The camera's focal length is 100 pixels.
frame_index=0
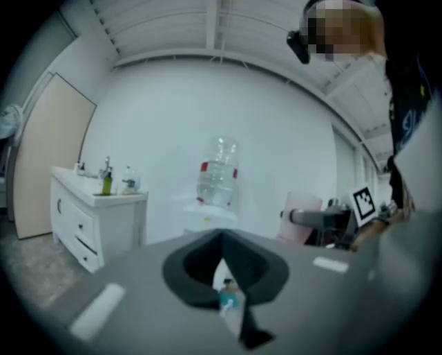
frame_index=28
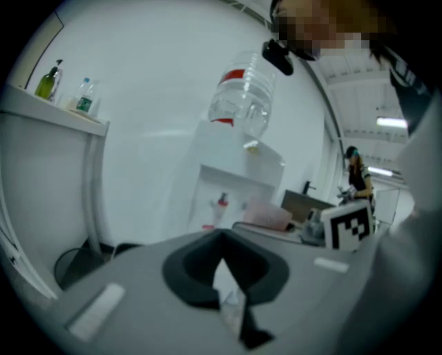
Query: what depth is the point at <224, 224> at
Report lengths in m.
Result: 0.300m.
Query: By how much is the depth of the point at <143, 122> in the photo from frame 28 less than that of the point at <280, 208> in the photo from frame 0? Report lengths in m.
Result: 0.601m.
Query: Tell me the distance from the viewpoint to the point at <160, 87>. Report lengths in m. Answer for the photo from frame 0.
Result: 0.954m.
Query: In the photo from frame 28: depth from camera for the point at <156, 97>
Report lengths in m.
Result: 0.396m.
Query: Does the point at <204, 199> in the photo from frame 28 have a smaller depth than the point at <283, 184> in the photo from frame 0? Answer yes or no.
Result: Yes.
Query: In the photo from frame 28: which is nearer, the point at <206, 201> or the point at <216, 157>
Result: The point at <216, 157>.
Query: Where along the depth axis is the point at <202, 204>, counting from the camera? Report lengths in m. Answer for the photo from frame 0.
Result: 0.586m.
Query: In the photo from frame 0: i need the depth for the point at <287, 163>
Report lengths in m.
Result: 1.084m.
